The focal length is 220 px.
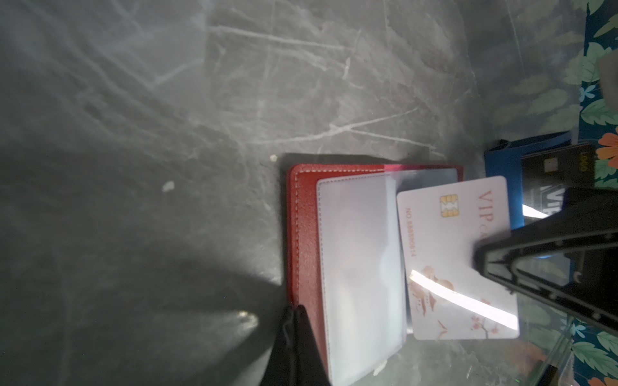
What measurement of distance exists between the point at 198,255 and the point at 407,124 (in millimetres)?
134

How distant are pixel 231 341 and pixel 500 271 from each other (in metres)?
0.137

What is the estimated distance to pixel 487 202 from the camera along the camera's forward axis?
0.115m

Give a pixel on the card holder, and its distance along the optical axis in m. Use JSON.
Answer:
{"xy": [303, 234], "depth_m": 0.094}

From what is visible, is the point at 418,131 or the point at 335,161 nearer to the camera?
the point at 335,161

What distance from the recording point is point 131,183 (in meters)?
0.065

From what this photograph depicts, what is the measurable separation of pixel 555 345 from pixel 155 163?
27.16 inches

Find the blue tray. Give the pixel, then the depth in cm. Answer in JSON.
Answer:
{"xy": [501, 160], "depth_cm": 19.3}

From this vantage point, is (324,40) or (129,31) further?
(324,40)

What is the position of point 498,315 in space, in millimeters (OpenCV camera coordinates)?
(112, 65, 122)

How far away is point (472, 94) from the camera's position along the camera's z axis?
0.598 ft

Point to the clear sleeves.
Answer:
[354, 254]

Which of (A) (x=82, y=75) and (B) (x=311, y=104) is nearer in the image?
(A) (x=82, y=75)

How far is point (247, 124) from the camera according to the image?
0.082 m

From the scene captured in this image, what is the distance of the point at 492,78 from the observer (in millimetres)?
203

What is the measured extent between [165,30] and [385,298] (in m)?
0.151

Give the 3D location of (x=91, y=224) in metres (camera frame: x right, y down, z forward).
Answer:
(-0.059, 0.008, 0.061)

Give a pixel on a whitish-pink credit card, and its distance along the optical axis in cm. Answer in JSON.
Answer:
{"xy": [444, 254], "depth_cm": 12.4}

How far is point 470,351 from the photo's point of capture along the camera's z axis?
0.205 meters

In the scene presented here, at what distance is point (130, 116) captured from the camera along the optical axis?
64 millimetres

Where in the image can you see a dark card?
(558, 167)

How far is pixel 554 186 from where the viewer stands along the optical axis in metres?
0.185
